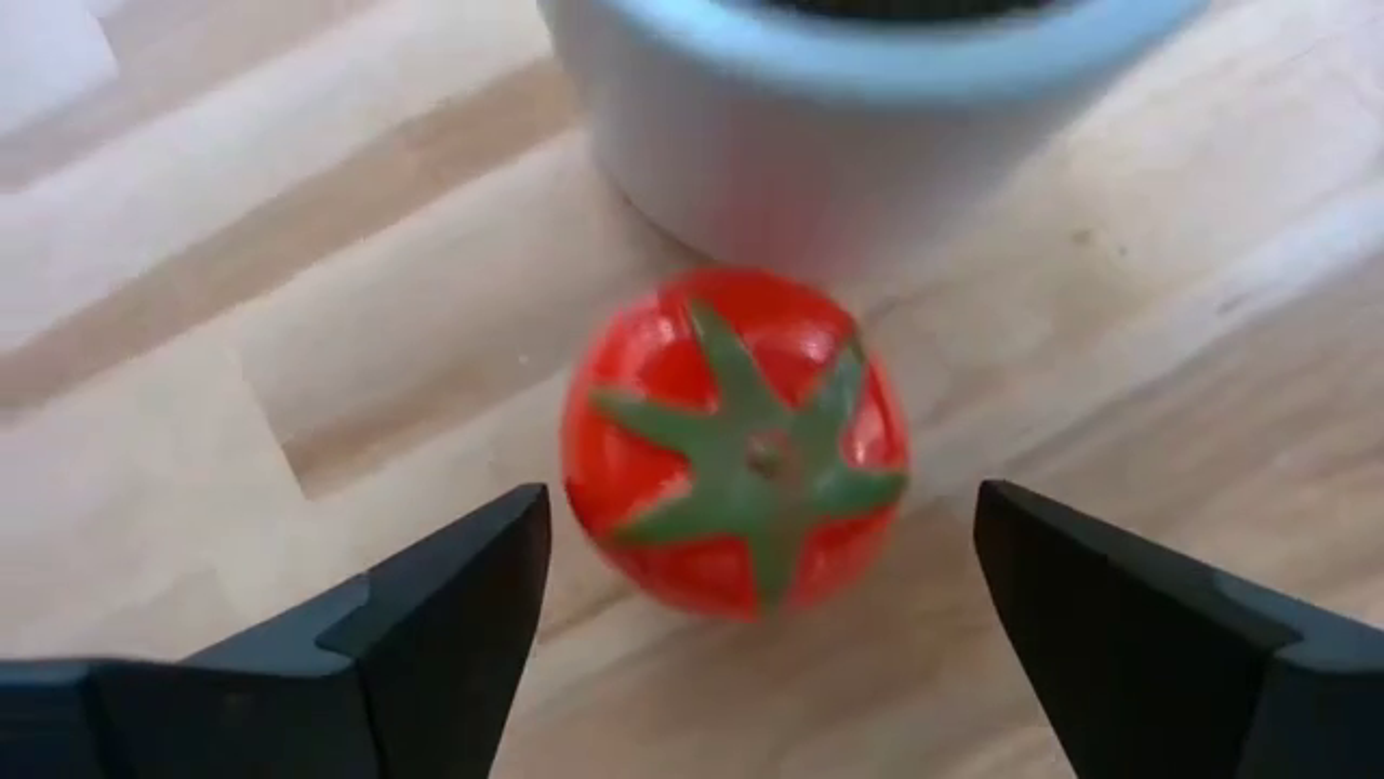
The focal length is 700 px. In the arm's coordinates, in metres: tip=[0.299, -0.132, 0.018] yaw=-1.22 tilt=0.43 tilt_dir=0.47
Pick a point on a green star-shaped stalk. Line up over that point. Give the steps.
Green star-shaped stalk: pixel (775, 485)
Going straight down, the gripper lands at: (773, 508)
Gap right in the image ≈ -0.001 m
Gap up in the image ≈ 0.004 m
Image right, in the arm's axes = (cos(yaw), sin(yaw)) = (cos(-1.22), sin(-1.22)) = (0.344, -0.939)
Image up, in the arm's axes = (-sin(yaw), cos(yaw)) = (0.939, 0.344)
Move = gap right × image right + gap up × image up = -0.001 × (0.344, -0.939) + 0.004 × (0.939, 0.344) = (0.003, 0.002) m
Target = tip + move = (0.299, -0.132) + (0.003, 0.002) = (0.302, -0.130) m
Length of the move = √(0.003² + 0.002²) = 0.004 m
Lined up to begin with (within 0.02 m)? 0.004 < 0.02, so yes
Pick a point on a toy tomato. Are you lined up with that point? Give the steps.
Toy tomato: pixel (738, 440)
Going straight down, the gripper lands at: (773, 508)
Gap right in the image ≈ -0.006 m
Gap up in the image ≈ 0.011 m
Image right, in the arm's axes = (cos(yaw), sin(yaw)) = (cos(-1.22), sin(-1.22)) = (0.344, -0.939)
Image up, in the arm's axes = (-sin(yaw), cos(yaw)) = (0.939, 0.344)
Move = gap right × image right + gap up × image up = -0.006 × (0.344, -0.939) + 0.011 × (0.939, 0.344) = (0.008, 0.009) m
Target = tip + move = (0.299, -0.132) + (0.008, 0.009) = (0.307, -0.123) m
Length of the move = √(0.008² + 0.009²) = 0.012 m
Lined up (within 0.02 m)? 0.012 < 0.02, so yes
